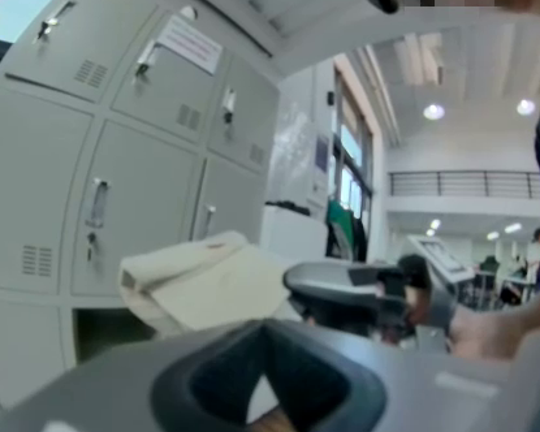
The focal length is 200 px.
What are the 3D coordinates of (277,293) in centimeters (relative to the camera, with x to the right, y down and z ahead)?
(0.8, 7.3, 17.5)

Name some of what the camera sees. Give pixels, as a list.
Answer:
- locker bank (38, 184)

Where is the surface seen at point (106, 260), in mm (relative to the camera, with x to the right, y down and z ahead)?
(-377, 102, 360)

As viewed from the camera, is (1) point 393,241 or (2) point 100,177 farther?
(1) point 393,241

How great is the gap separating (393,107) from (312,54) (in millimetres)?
4941

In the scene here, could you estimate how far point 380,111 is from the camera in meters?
4.725

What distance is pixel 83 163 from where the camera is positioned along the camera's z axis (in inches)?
12.60

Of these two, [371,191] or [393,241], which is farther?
[393,241]

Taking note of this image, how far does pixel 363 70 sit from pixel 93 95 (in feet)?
17.015

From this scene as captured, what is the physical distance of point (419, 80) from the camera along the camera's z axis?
365.6 cm

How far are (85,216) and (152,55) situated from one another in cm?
46.9

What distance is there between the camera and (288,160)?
1639mm

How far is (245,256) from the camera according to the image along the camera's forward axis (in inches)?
8.53

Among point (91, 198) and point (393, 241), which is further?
point (393, 241)

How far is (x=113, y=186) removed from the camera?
1.231ft

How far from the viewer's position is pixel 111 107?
13.88 inches

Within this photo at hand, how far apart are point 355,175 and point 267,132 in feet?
12.372

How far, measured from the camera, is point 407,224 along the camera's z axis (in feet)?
18.411
